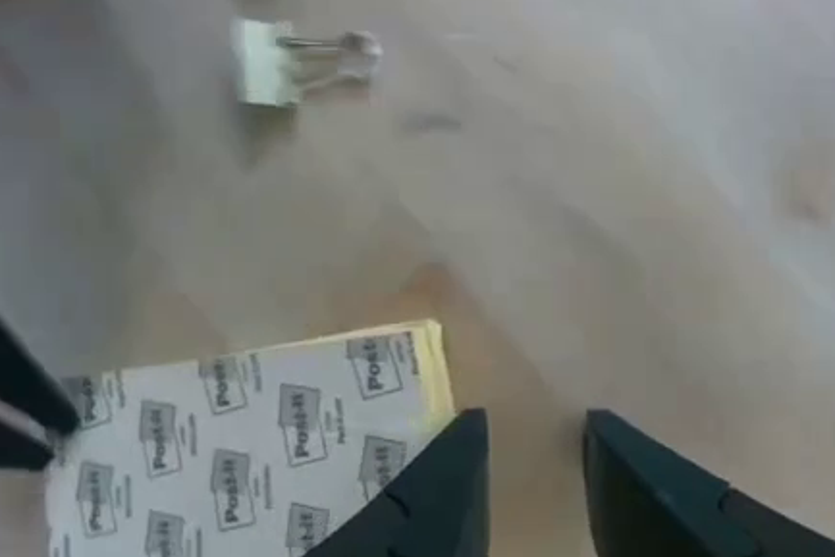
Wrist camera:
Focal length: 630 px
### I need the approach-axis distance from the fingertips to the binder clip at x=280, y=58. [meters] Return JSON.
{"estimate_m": 0.035}

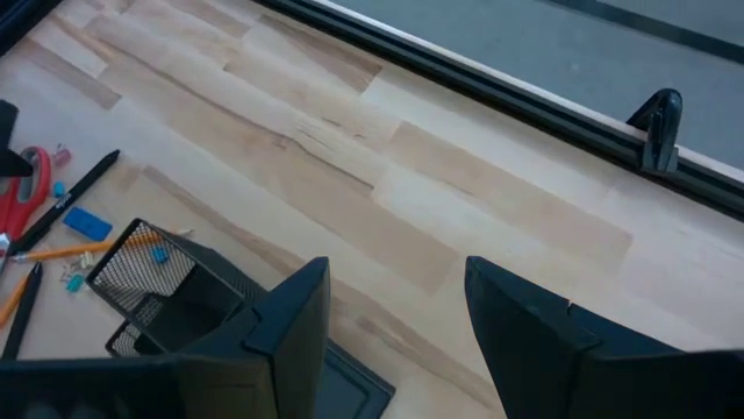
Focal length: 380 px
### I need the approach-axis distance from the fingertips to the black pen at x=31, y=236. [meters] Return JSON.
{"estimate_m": 0.250}

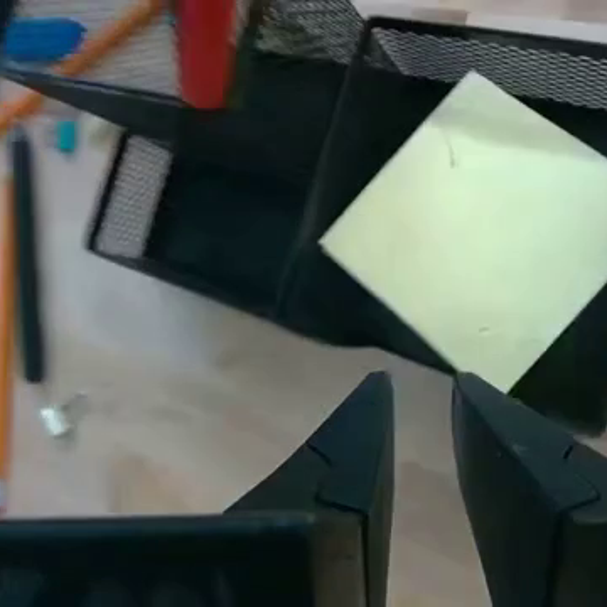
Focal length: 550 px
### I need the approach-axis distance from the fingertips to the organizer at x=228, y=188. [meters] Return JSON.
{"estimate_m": 0.155}

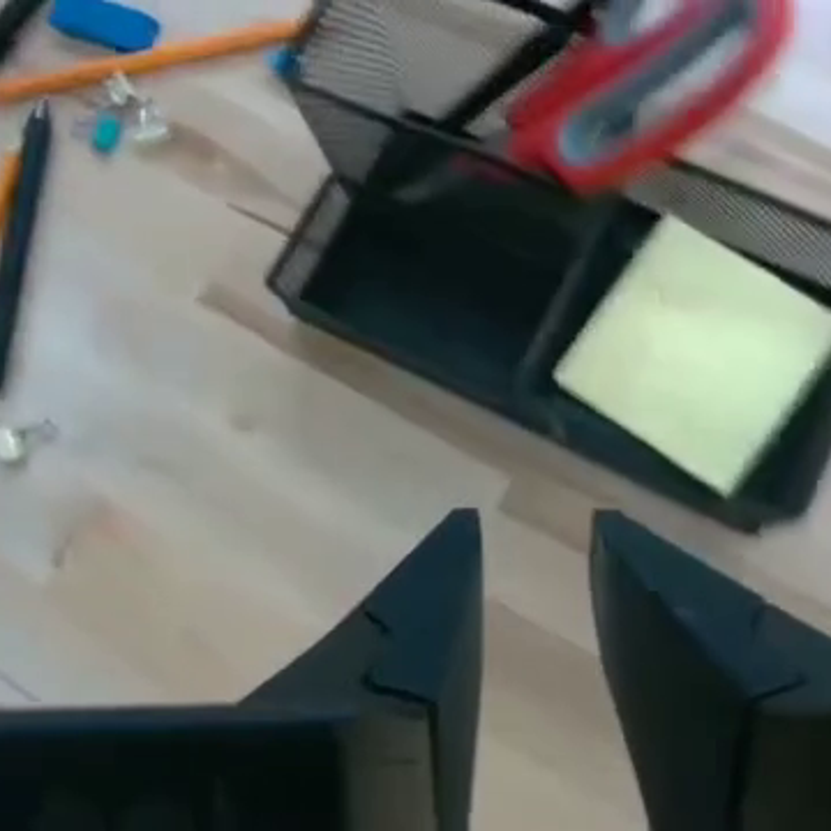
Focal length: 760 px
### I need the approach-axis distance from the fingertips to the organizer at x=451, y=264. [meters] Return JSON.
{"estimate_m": 0.223}

